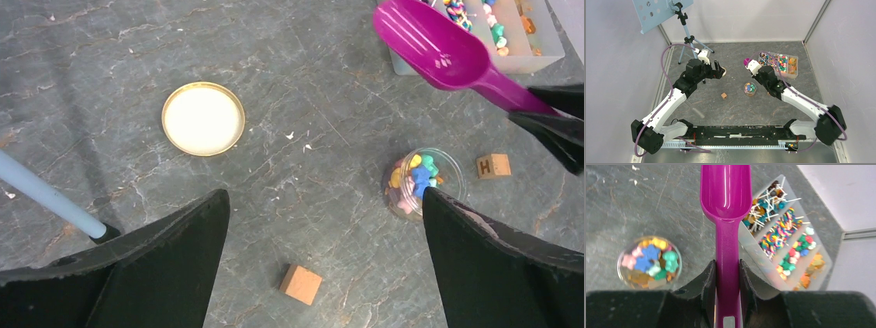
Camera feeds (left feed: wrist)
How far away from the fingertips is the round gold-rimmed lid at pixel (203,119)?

Approximately 26.6 cm

